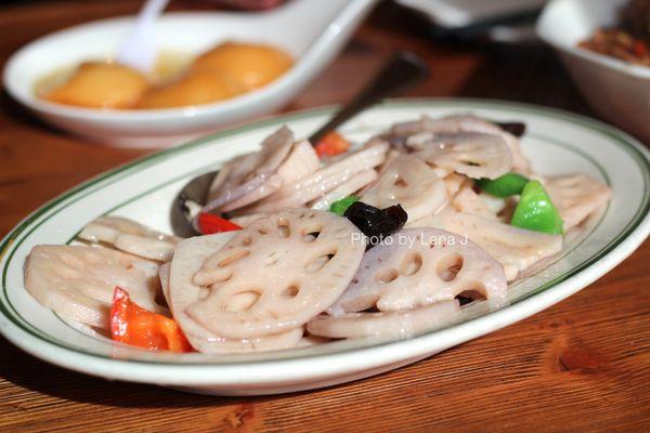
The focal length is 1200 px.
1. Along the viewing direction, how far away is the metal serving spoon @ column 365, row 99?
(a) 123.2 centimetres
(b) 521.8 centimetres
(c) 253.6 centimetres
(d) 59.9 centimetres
(d)
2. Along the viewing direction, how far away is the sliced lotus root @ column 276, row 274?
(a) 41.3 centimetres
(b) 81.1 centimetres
(a)
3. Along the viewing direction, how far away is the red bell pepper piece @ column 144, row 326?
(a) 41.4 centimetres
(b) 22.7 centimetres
(a)
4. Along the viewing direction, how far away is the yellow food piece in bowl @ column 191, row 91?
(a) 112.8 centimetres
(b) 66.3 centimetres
(b)
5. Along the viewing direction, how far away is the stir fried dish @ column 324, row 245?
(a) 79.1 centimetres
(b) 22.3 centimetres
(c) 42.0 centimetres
(c)
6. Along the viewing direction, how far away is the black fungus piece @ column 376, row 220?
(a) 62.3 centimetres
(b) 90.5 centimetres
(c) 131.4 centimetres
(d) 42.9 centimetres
(d)
